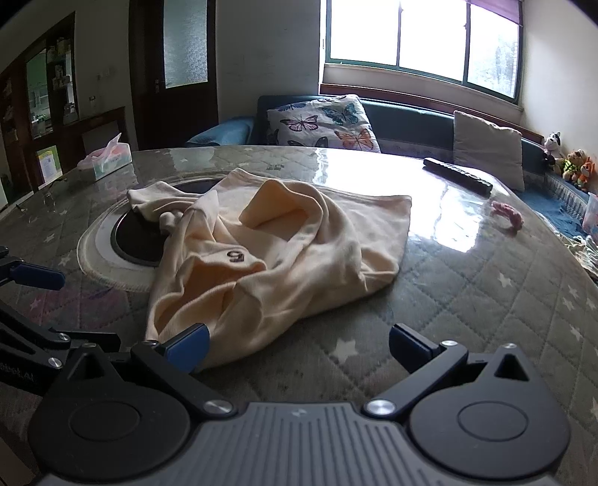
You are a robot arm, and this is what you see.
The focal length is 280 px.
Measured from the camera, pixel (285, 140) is 1.487 meters away.
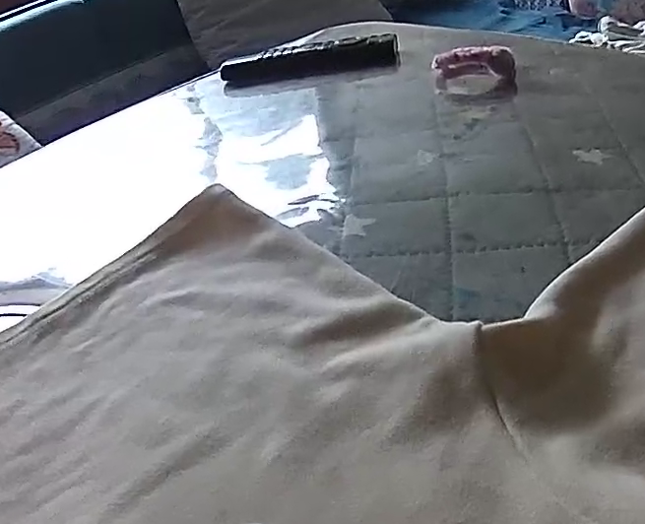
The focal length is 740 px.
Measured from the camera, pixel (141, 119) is 0.618 meters away.
